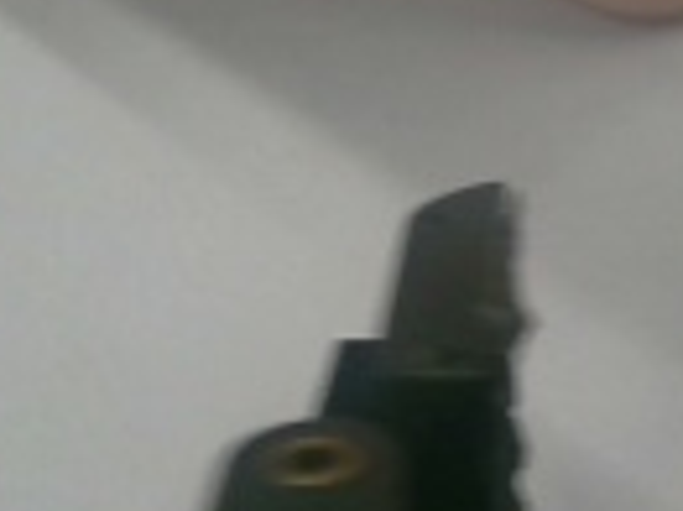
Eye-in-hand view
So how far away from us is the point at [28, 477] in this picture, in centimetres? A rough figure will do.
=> 17 cm.
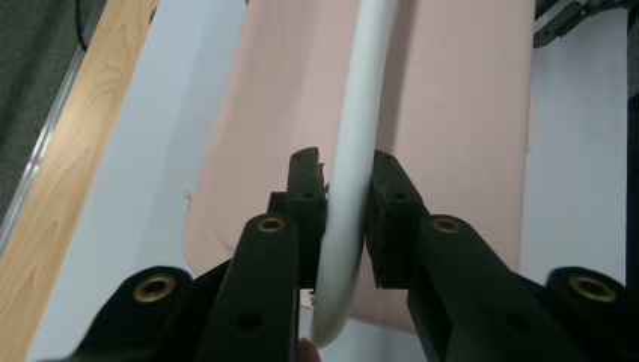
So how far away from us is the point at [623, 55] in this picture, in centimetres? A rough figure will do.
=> 34 cm.
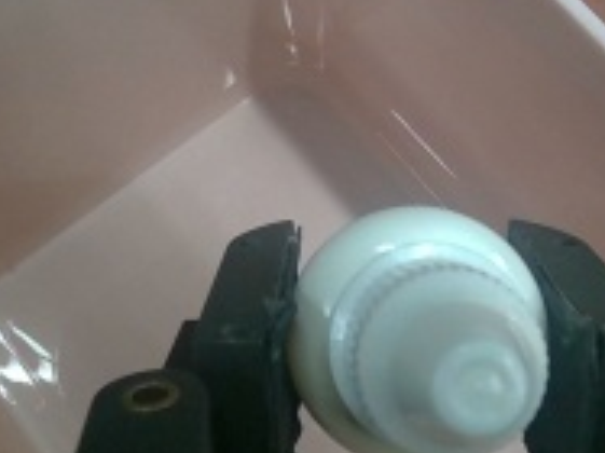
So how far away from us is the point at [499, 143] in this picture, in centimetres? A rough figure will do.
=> 18 cm.
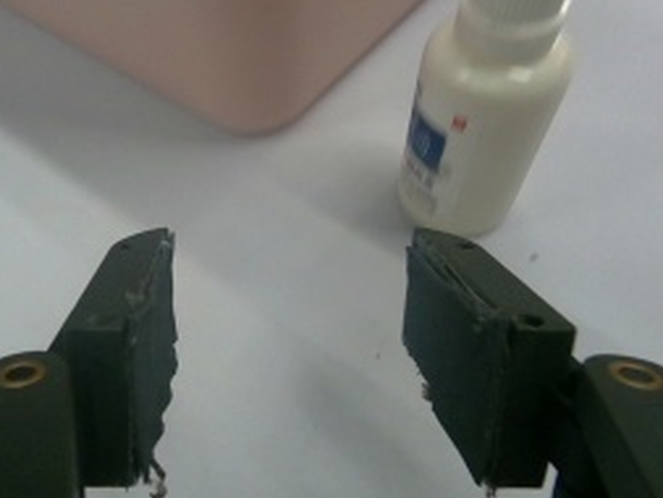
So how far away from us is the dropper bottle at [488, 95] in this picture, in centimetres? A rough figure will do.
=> 12 cm.
